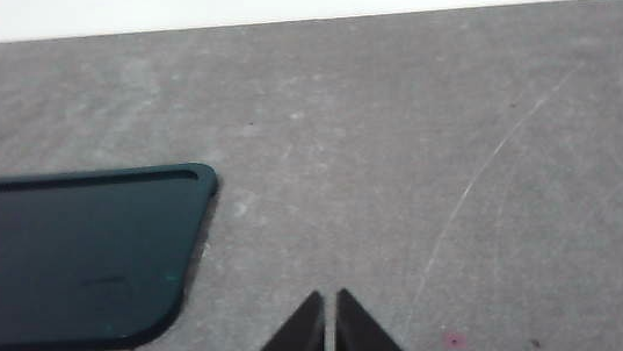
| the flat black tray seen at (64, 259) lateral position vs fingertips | Left 16.0cm. |
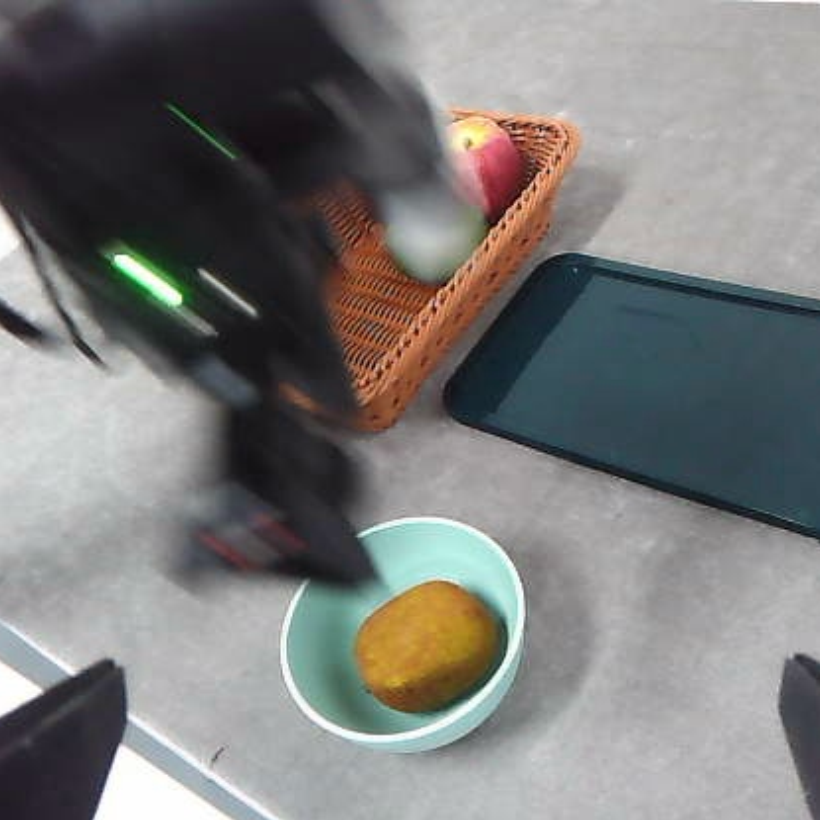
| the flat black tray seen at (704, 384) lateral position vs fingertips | Right 15.0cm. |
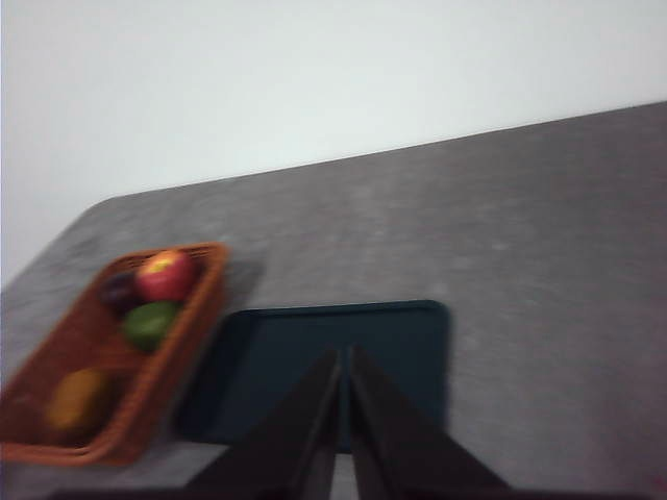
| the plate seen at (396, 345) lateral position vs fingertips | Right 5.2cm. |
